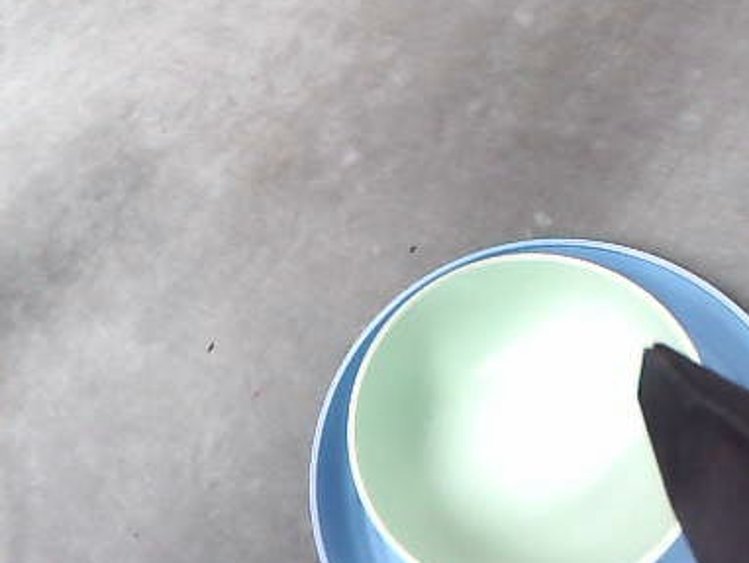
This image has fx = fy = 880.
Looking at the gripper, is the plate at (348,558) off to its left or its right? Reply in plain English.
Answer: The lateral correction needed for the plate at (348,558) is to the right.
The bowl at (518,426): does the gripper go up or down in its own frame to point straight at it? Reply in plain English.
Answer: In the gripper frame, the vertical direction toward the bowl at (518,426) is down.
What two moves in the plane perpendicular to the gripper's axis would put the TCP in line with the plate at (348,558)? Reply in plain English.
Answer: Aligning the claw with the plate at (348,558) in the end effector's frame takes 0.5 in right and 8.4 in down.
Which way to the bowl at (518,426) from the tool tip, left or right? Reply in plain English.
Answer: With respect to the fingers, the bowl at (518,426) is located on the right.
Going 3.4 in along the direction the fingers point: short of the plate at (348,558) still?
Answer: Yes
